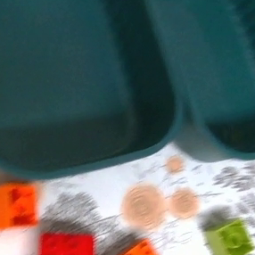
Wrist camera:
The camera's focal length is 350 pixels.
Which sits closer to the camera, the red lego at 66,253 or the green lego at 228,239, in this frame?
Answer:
The red lego.
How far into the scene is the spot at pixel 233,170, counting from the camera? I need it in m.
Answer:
0.357 m.
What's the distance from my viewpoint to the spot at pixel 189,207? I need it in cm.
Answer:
32.5 cm.
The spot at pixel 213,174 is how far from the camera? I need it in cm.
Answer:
34.7 cm.
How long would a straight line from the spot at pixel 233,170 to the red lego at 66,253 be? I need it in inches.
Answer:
7.6 in.
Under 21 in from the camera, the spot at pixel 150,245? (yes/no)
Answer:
Yes.
